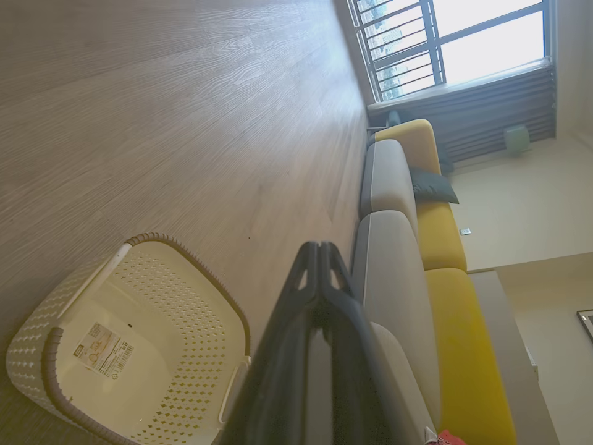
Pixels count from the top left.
Q: Check: the seat near (390, 279) nearer than 60 centimeters to camera?
A. No B. Yes
A: A
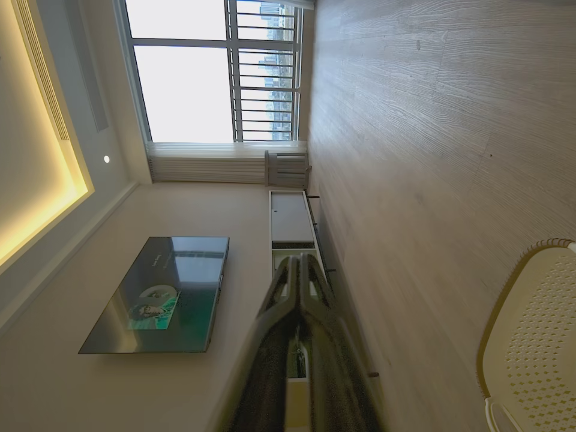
Q: Check: the low white cabinet near (290, 219) nearer than 98 centimeters to camera?
A. No B. Yes
A: A
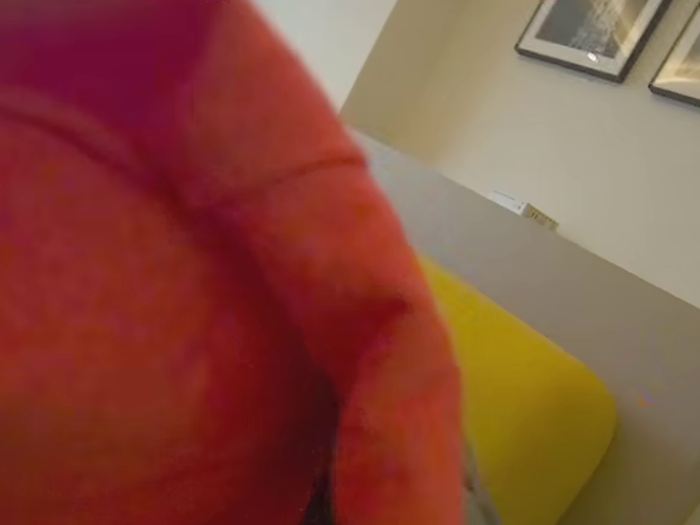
Q: Check: the yellow cushion near (523, 422) nearer than 200 centimeters to camera?
A. No B. Yes
A: B
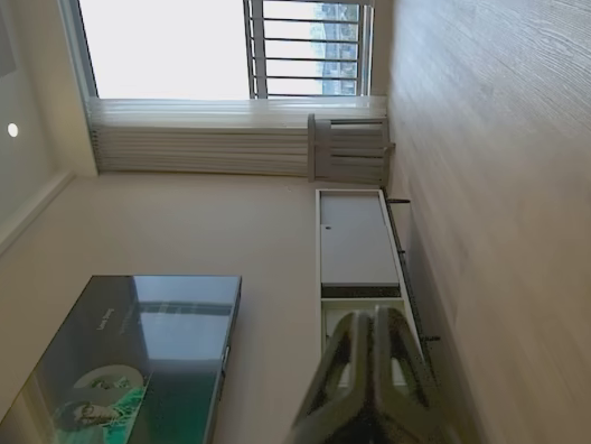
Q: Check: the wall near (190, 225) nearer than 600 centimeters to camera?
A. Yes B. No
A: A
